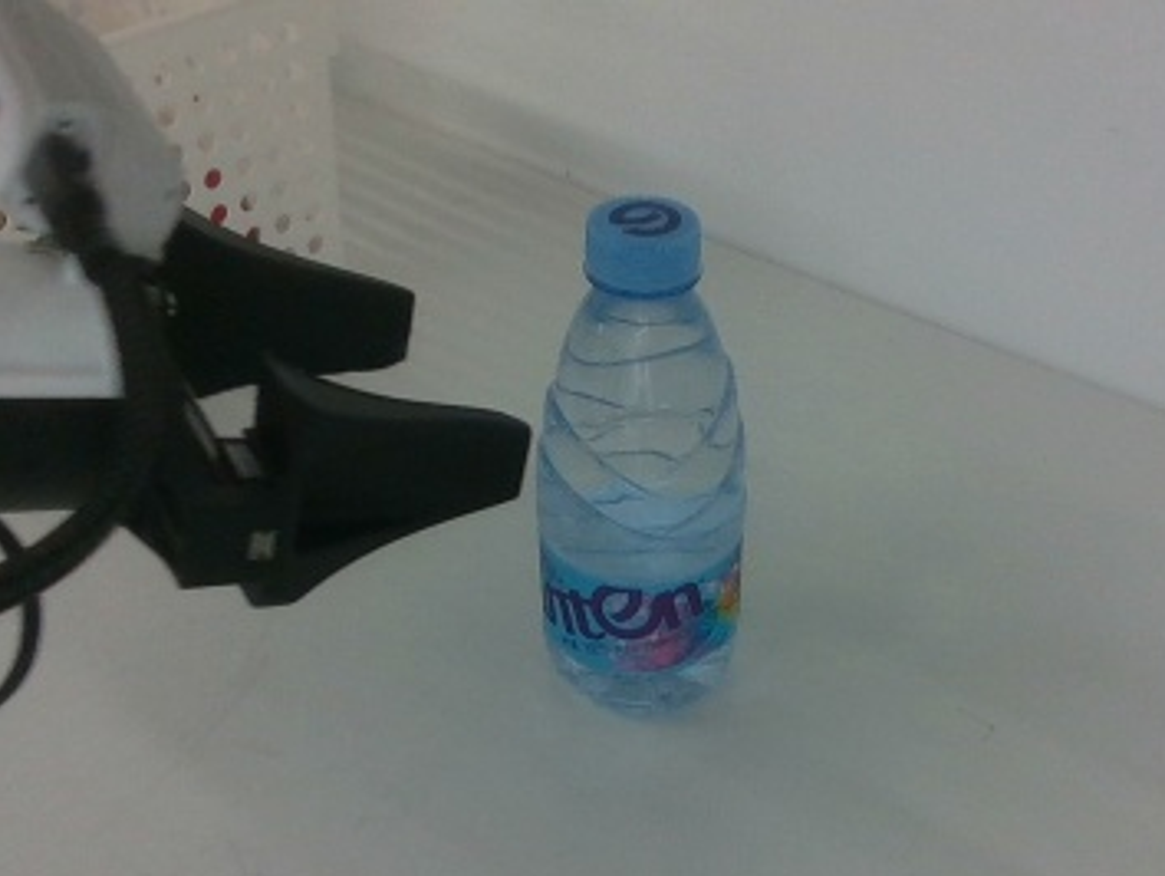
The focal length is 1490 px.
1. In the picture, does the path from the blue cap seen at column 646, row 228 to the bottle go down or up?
down
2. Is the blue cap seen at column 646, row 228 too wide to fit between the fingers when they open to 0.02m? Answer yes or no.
yes
